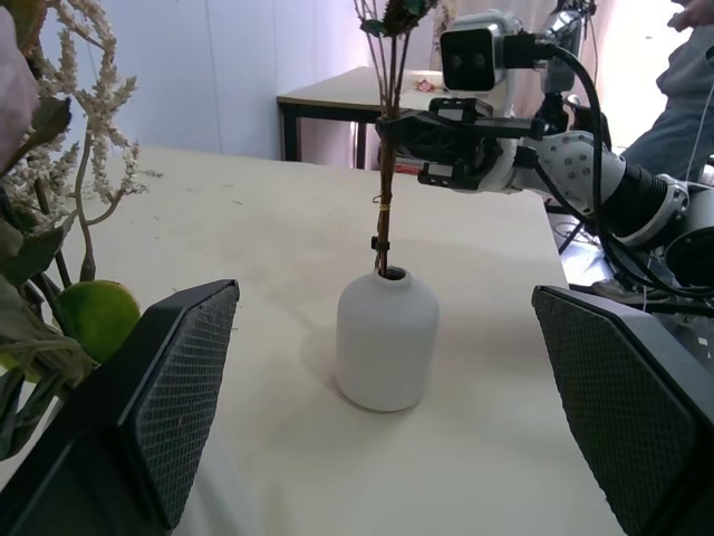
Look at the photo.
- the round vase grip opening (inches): 2.7
